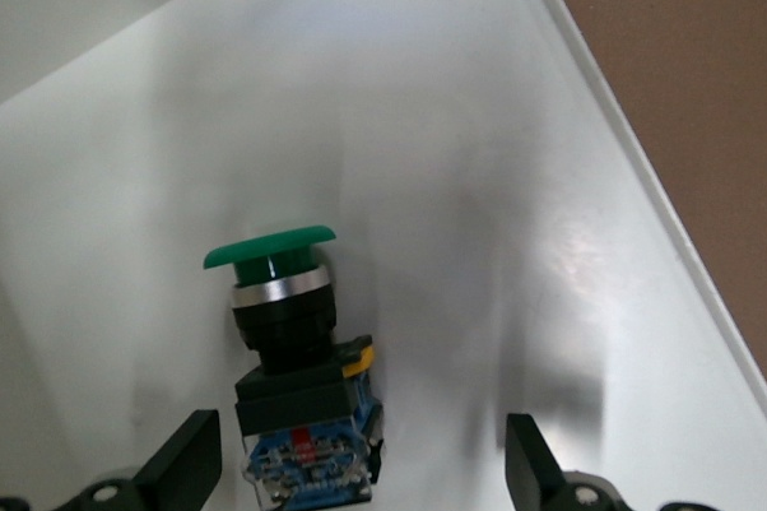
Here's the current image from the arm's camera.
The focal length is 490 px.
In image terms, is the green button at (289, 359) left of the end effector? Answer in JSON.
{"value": true}
